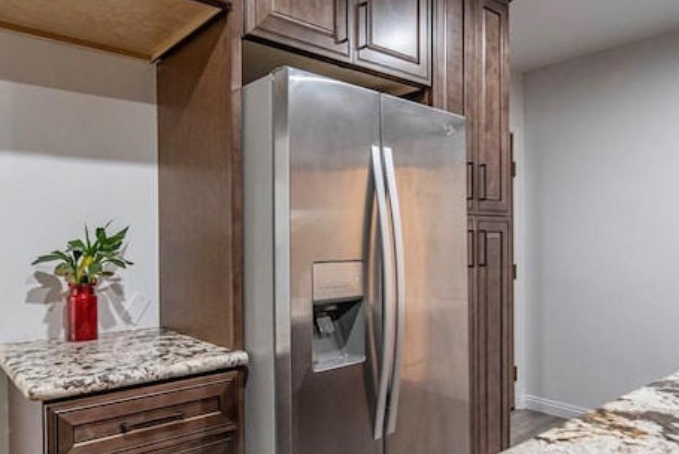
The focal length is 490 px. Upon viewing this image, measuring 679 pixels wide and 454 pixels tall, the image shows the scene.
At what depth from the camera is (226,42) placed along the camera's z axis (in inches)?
62.3

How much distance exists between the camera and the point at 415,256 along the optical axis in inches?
70.8

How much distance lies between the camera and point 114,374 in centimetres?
124

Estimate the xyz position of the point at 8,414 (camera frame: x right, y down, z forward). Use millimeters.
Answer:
(-1091, 617, 1583)

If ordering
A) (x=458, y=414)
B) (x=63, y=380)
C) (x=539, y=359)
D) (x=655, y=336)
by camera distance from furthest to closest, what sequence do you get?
1. (x=539, y=359)
2. (x=655, y=336)
3. (x=458, y=414)
4. (x=63, y=380)

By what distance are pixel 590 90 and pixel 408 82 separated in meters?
2.09

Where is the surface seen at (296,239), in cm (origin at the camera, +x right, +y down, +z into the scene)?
(-13, 4, 144)

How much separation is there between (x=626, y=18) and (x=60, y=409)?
345 centimetres

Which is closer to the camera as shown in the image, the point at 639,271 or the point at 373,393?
the point at 373,393

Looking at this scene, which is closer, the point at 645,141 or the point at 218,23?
the point at 218,23

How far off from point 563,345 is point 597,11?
2.27m

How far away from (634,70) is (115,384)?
3.61 m

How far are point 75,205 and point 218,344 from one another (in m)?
0.75

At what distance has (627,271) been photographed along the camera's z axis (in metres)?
3.38

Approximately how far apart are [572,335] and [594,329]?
169mm

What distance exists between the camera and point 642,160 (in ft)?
10.9

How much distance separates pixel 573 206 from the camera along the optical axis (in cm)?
366

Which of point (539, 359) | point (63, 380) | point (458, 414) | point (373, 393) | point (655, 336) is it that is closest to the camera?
point (63, 380)

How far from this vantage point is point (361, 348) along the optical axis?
1.62 metres

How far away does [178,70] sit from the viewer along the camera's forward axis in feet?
5.99

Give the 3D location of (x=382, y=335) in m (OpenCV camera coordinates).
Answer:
(0.14, 0.36, 1.64)

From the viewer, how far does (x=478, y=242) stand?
236cm

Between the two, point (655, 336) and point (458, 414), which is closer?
point (458, 414)
